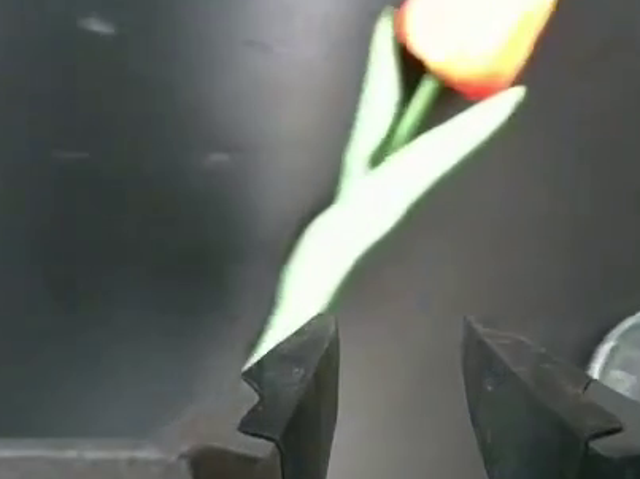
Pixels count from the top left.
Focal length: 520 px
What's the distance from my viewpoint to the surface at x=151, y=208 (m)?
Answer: 0.143 m
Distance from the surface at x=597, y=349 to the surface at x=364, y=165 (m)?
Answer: 0.112 m
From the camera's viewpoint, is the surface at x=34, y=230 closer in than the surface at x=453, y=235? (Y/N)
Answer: Y
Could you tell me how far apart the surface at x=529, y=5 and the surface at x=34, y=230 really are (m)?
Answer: 0.141 m
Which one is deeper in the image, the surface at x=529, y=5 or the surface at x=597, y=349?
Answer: The surface at x=597, y=349
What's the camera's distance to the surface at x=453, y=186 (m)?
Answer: 0.160 m
